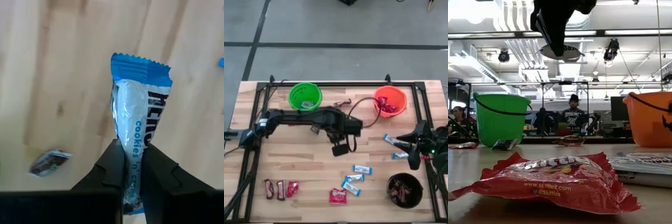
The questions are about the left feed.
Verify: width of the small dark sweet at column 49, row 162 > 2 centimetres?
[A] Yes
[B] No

A

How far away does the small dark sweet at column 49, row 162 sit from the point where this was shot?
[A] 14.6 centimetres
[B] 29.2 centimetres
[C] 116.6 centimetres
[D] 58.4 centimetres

B

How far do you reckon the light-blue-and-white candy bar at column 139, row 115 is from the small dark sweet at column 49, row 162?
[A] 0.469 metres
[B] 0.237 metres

B

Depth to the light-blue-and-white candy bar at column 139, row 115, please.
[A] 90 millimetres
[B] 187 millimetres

A

